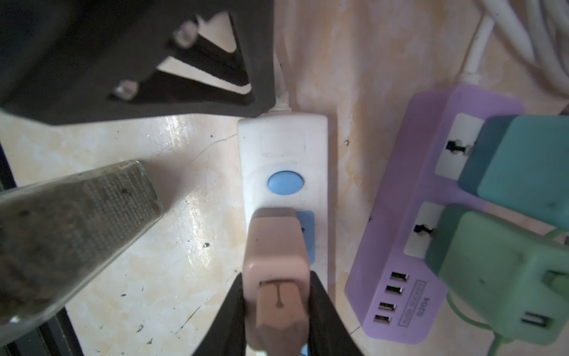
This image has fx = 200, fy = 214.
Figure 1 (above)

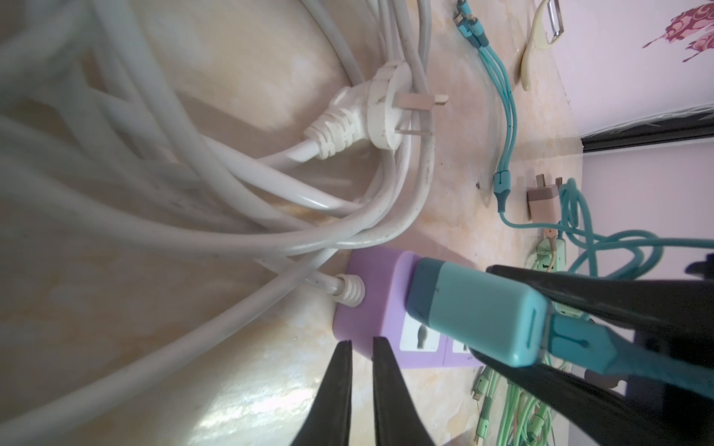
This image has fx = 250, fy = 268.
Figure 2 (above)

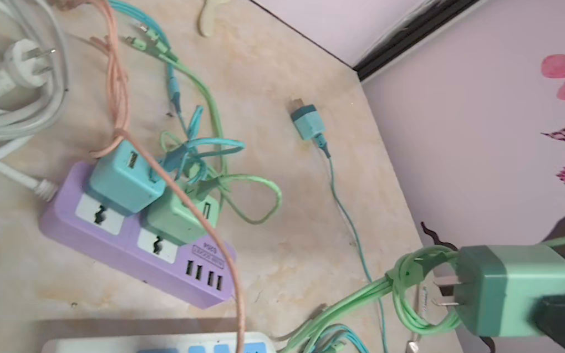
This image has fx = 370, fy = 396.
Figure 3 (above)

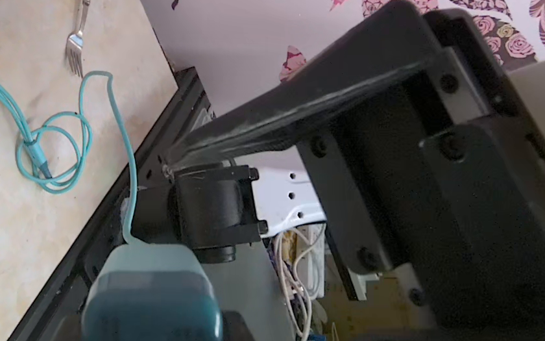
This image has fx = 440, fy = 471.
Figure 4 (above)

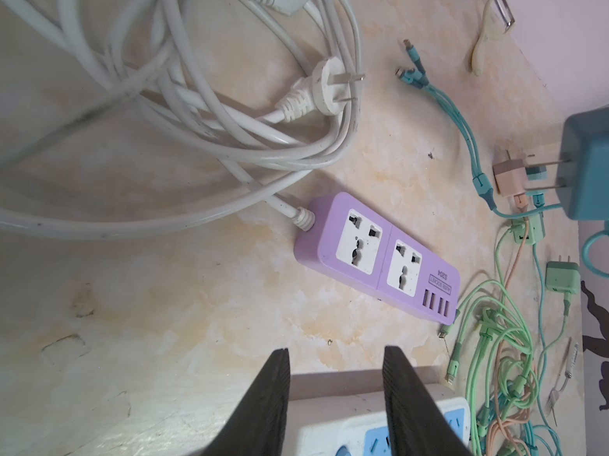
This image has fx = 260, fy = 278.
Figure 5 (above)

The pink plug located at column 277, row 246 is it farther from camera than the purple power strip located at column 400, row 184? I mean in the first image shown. No.
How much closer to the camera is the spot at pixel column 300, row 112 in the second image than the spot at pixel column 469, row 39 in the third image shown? 74.5 cm.
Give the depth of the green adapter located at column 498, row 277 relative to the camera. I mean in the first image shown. About 8.7 cm.
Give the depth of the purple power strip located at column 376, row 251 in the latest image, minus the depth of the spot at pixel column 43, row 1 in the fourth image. -21.7 cm.
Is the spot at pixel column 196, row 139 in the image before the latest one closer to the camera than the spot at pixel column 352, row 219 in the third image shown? Yes.
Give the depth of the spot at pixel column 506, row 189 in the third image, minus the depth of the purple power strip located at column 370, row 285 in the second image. 66.1 cm.
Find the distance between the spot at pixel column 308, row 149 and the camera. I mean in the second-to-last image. About 18.2 cm.
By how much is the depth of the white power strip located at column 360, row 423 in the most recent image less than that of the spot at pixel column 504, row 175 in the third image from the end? 60.6 cm.
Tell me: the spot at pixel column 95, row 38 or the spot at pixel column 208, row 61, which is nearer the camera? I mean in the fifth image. The spot at pixel column 95, row 38.
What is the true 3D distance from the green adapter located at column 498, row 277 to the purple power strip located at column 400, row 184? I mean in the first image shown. About 5.7 cm.
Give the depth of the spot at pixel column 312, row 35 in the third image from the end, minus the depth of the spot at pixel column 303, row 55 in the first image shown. 71.9 cm.
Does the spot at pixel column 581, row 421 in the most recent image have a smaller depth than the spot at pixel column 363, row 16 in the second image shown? No.
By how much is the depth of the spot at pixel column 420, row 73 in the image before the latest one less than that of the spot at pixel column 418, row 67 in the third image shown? 74.8 cm.
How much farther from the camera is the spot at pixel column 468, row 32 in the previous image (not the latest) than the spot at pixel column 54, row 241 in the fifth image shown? 2.4 cm.
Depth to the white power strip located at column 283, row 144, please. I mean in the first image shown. About 10.8 cm.
